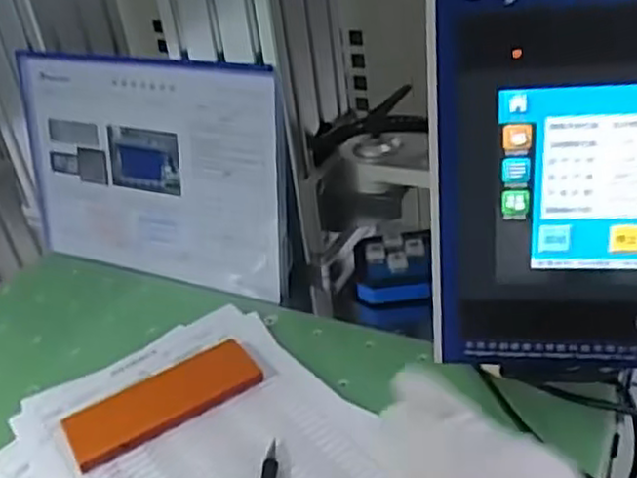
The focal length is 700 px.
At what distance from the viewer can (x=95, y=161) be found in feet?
2.348

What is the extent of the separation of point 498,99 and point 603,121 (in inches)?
2.39

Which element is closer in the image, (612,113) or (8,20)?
(612,113)

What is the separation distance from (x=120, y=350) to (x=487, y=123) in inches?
15.65

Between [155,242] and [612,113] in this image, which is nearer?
[612,113]

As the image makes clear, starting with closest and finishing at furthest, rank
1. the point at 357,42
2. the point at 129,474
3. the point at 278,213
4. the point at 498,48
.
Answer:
the point at 498,48 < the point at 129,474 < the point at 278,213 < the point at 357,42

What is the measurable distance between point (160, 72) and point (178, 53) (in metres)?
0.027

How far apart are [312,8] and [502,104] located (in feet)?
0.897

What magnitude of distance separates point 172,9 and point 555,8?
0.346 meters

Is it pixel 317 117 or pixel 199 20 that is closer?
pixel 199 20

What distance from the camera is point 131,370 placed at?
1.976ft

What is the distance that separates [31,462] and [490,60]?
1.429ft

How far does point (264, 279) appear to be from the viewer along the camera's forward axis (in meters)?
0.680

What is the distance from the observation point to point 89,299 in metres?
0.702

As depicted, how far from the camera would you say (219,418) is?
0.542m

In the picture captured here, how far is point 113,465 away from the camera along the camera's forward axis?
519 mm

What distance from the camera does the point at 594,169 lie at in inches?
16.31

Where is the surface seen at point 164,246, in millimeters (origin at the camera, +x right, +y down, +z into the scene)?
(-153, 7, 702)

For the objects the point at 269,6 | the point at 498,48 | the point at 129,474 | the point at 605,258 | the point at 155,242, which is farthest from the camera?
the point at 155,242

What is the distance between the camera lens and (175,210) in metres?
0.686

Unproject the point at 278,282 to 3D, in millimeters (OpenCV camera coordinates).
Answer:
(-38, 41, 667)

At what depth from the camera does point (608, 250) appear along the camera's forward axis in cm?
43.3

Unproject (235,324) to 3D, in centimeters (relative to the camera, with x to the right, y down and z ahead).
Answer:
(-7.5, 7.7, 63.8)
